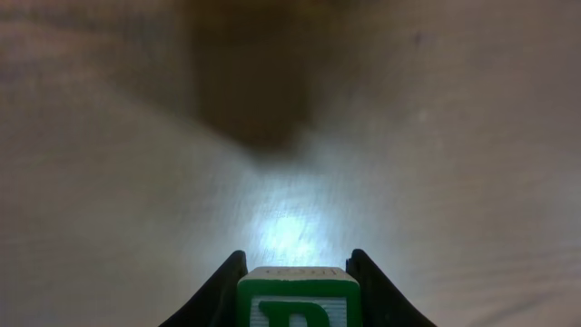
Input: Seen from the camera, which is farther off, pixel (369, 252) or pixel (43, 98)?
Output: pixel (369, 252)
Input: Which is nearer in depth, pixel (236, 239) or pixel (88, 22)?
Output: pixel (88, 22)
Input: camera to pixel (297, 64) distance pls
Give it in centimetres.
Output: 13.1
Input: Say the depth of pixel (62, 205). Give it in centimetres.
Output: 14.0
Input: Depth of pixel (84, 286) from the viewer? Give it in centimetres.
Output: 15.4
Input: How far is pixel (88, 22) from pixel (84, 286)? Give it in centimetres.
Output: 13.0
